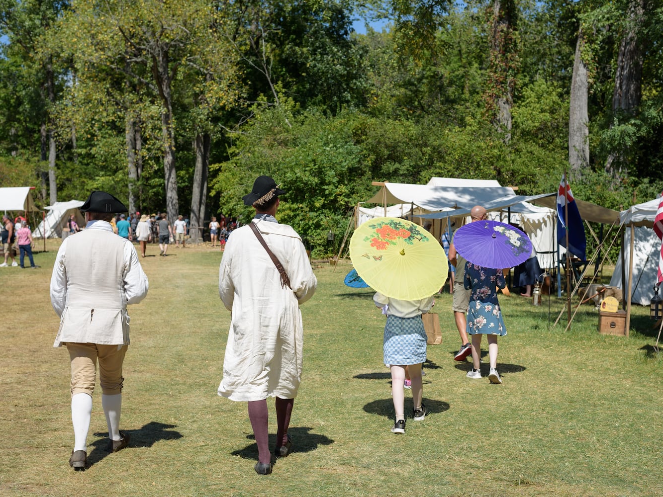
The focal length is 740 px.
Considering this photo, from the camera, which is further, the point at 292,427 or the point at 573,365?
the point at 573,365

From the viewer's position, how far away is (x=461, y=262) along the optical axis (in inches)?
343

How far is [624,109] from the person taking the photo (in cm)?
2173

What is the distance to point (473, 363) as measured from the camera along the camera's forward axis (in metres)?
8.22

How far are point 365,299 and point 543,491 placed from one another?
11.9 meters

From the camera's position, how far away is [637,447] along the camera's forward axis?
5.67m

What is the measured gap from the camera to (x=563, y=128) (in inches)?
1363

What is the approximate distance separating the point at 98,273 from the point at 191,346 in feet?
18.1

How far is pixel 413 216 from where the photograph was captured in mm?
18561

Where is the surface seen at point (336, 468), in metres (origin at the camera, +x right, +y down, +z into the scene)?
(0.03, 1.52, 5.12)

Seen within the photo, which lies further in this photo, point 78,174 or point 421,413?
point 78,174

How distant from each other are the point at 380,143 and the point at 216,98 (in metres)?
10.4

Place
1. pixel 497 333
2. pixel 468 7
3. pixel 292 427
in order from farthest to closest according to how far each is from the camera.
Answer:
pixel 468 7
pixel 497 333
pixel 292 427

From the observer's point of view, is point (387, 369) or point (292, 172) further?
point (292, 172)

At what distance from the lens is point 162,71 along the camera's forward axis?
38.0 m

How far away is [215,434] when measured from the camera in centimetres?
597

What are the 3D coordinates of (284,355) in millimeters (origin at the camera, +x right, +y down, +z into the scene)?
(-314, 722, 4987)

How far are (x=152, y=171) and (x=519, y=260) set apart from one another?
4235cm

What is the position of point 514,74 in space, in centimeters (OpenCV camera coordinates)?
(757, -719, 3048)

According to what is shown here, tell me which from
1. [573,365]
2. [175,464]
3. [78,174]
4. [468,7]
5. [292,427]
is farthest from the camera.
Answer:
[78,174]

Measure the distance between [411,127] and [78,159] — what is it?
116 feet

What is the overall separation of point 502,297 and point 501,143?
12.8m

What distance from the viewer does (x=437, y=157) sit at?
30.7m
